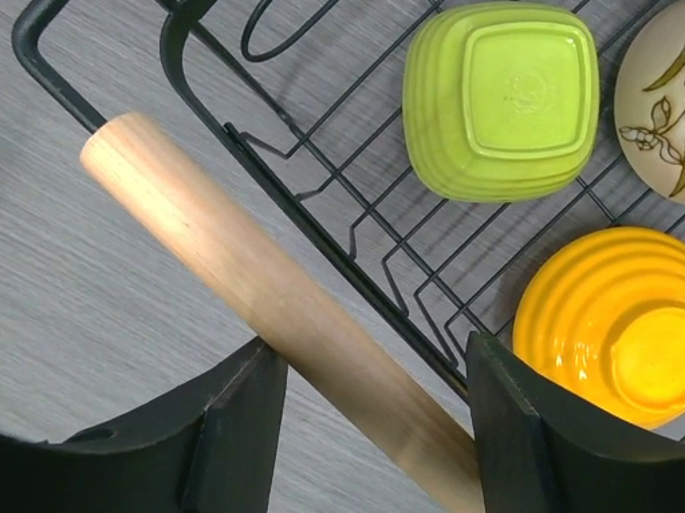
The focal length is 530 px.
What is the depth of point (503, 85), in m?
0.237
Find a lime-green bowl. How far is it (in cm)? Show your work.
Pixel: (502, 75)
Endpoints: (500, 3), (500, 201)
Size in pixels = 201 − 3 = 198 px
Actual size ≈ 9.1 cm
Distance from the camera = focal length × actual size ÷ size in pixels = 530 × 9.1 ÷ 198 = 24.4 cm
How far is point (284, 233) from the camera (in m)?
0.313
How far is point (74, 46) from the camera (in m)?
0.287
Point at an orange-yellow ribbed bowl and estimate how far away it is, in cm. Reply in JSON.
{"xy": [621, 318], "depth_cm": 26.6}
